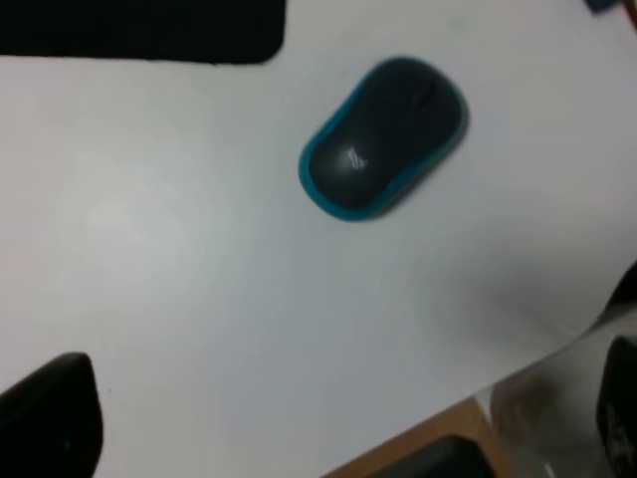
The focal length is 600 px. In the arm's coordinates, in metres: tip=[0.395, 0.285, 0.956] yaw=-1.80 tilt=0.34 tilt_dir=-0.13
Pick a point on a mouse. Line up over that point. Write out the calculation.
Mouse: at (401, 119)
Where the gripper would land: (343, 271)
Error right in the picture ≈ 0.030 m
Error up in the picture ≈ 0.081 m
Picture right, in the arm's axes = (cos(yaw), sin(yaw)) = (cos(-1.80), sin(-1.80)) = (-0.227, -0.974)
Picture up, in the arm's axes = (-sin(yaw), cos(yaw)) = (0.974, -0.227)
Move = error right · picture right + error up · picture up = 0.030 · (-0.227, -0.974) + 0.081 · (0.974, -0.227) = (0.072, -0.048) m
Goal = tip + move = (0.395, 0.285) + (0.072, -0.048) = (0.467, 0.237) m
Length of the move = √(0.072² + (-0.048)²) = 0.087 m
Lined up before the move (within 0.02 m)? 0.087 ≥ 0.02, so no
